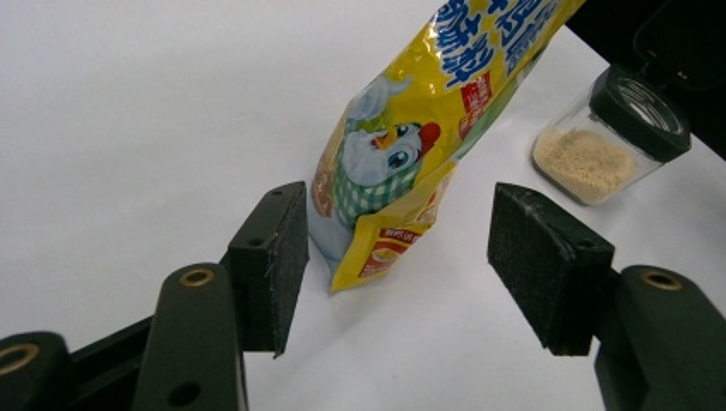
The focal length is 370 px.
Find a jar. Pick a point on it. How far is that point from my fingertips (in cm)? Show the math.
Where the fingertips would meet: at (396, 226), depth ≈ 11.2 cm
Jar: at (618, 134), depth ≈ 26.3 cm
Ahead = object depth - fingertip depth = 26.3 - 11.2 = 15.1 cm
Right of the fingertips ≈ 17.3 cm
Down from the fingertips ≈ -5.7 cm
Distance = sqrt(ahead^2 + right^2 + down^2) = sqrt(15.1^2 + 17.3^2 + (-5.7)^2) = 23.7 cm
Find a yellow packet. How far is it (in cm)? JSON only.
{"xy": [425, 110], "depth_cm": 14.2}
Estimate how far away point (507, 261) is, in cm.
9.7
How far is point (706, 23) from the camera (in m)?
0.27
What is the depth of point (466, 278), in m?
0.23
